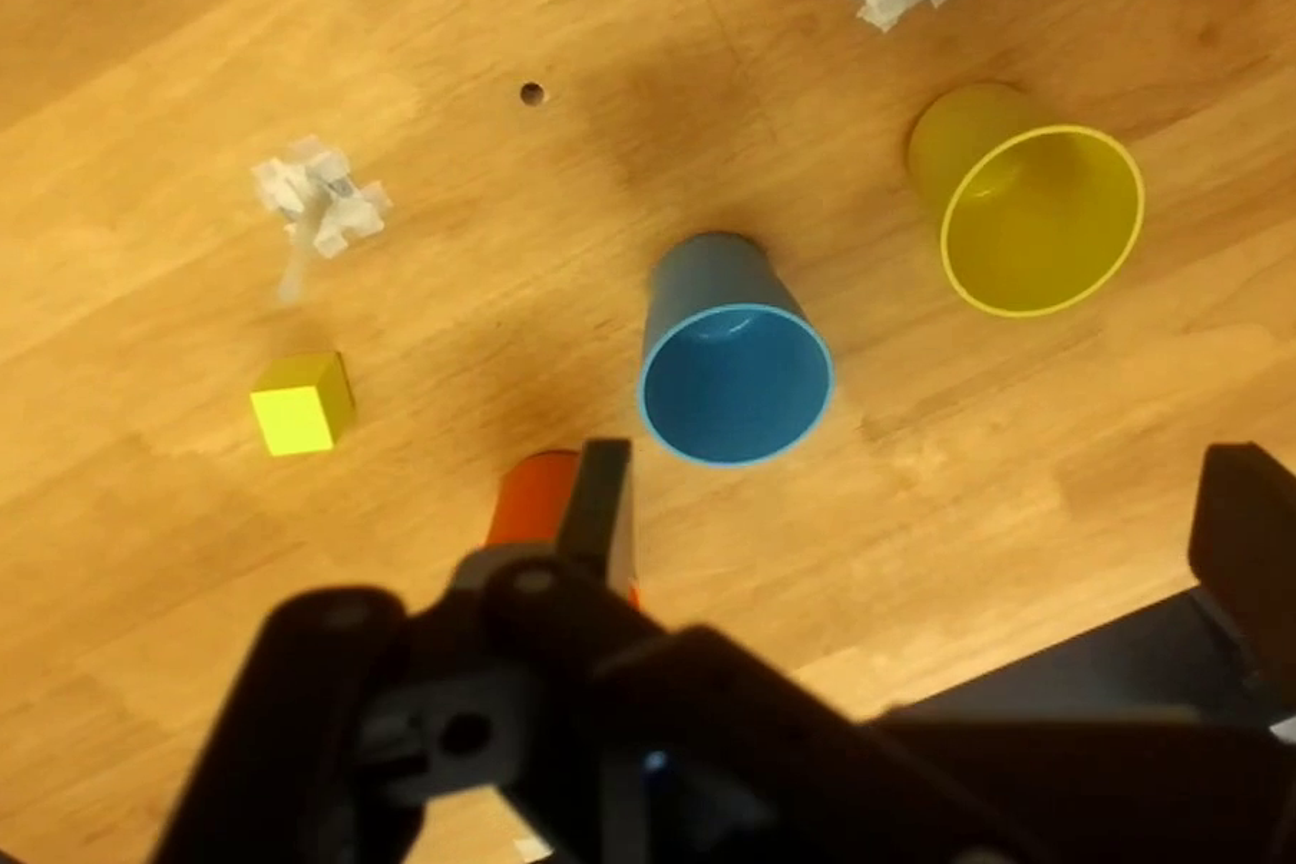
- Width of the small yellow cube near (297, 407) please.
1. 4.1cm
2. 18.8cm
3. 8.8cm
4. 40.2cm
- 1. 4.1cm
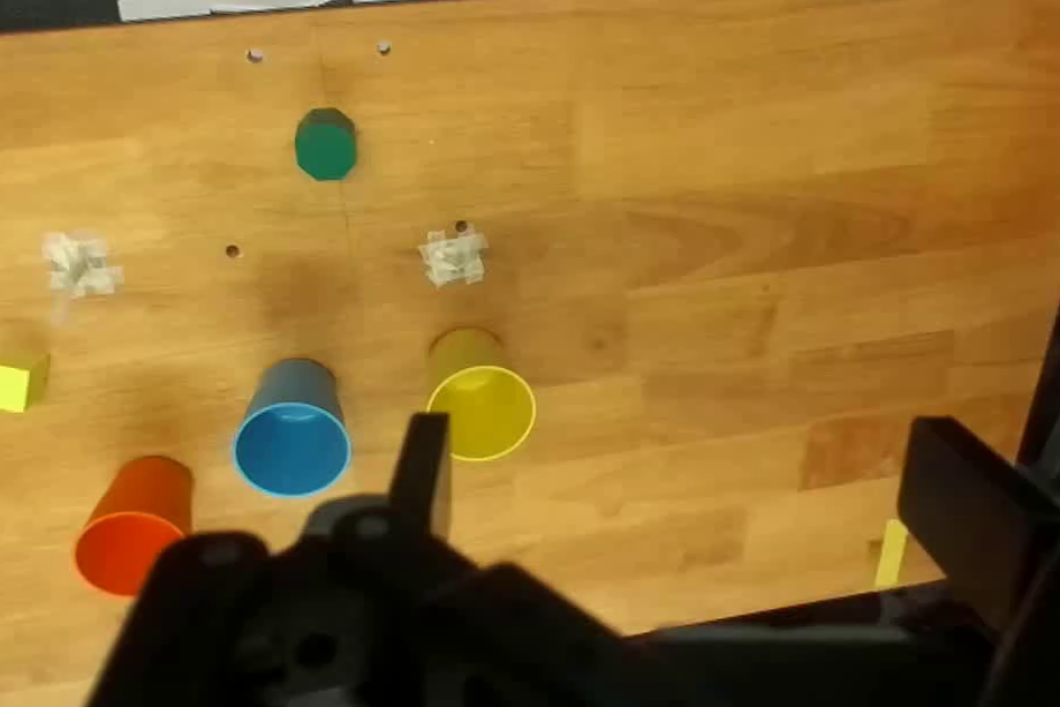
- Width of the green block near (326, 150) please.
1. 6.5cm
2. 3.9cm
- 2. 3.9cm
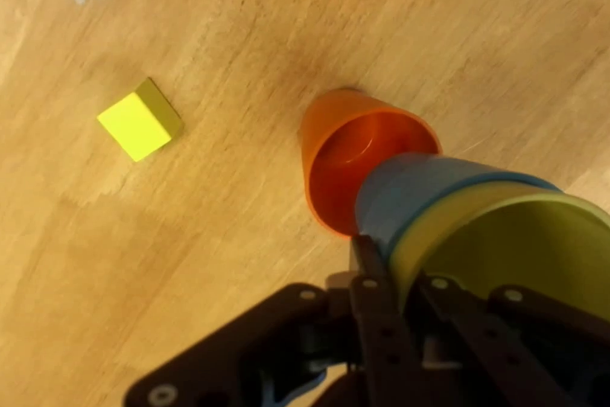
- Width of the yellow cube near (137, 124) please.
1. 4.1cm
2. 2.1cm
- 1. 4.1cm
